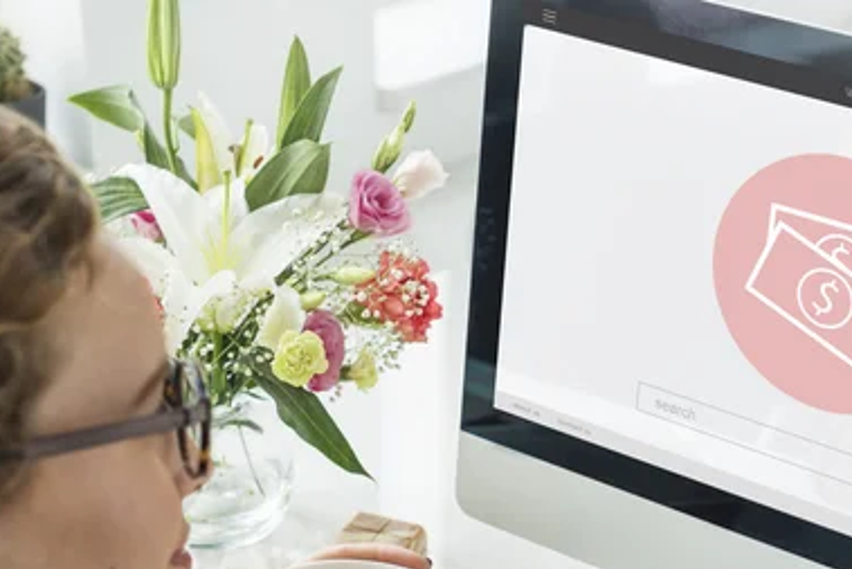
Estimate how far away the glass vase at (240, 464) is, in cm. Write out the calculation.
Edges: (260, 400), (213, 549)
Physical size ≈ 12.5 cm
Apparent size = √((260 − 213)² + (549 − 400)²) = 156 px
Focal length ≈ 1740 px
Depth = focal length × physical size / apparent size = 1740 × 12.5 / 156 = 139.4 cm
